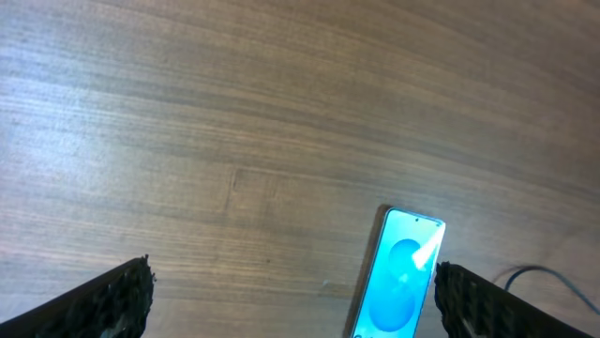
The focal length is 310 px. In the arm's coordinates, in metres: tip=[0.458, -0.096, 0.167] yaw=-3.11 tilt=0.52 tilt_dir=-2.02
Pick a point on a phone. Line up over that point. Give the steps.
Phone: pixel (407, 248)
Where the gripper would land: (247, 207)
Error right in the image ≈ 0.159 m
Error up in the image ≈ -0.044 m
Image right, in the arm's axes = (cos(yaw), sin(yaw)) = (cos(-3.11), sin(-3.11)) = (-1.000, -0.032)
Image up, in the arm's axes = (-sin(yaw), cos(yaw)) = (0.032, -1.000)
Move = error right × image right + error up × image up = 0.159 × (-1.000, -0.032) + (-0.044) × (0.032, -1.000) = (-0.160, 0.039) m
Target = tip + move = (0.458, -0.096) + (-0.160, 0.039) = (0.298, -0.057) m
Length of the move = √((-0.160)² + 0.039²) = 0.165 m
Lined up to begin with (within 0.02 m)? 0.165 ≥ 0.02, so no
